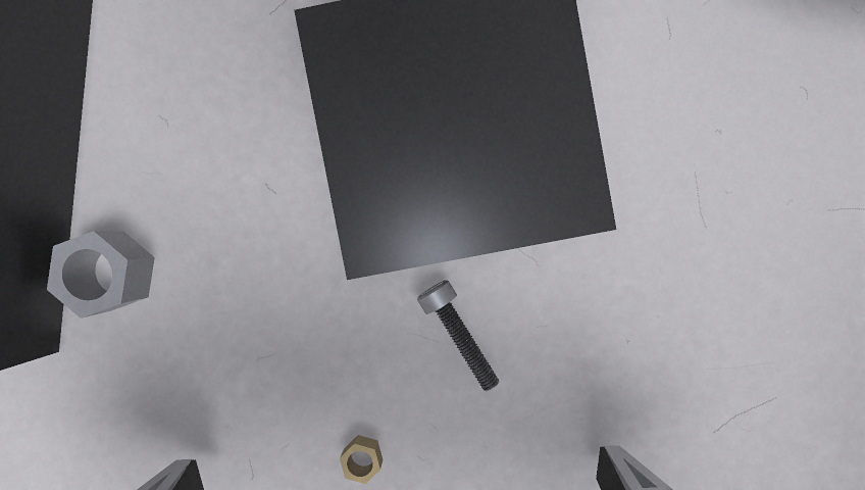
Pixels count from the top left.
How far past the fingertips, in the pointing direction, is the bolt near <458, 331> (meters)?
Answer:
0.011 meters
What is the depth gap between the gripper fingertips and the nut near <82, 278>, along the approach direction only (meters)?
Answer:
0.021 meters
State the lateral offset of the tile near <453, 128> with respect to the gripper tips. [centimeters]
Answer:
1.4 centimeters right
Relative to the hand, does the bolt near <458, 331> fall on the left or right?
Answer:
right
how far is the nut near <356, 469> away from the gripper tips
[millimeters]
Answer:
14 millimeters
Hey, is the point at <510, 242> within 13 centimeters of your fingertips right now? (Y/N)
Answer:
Y
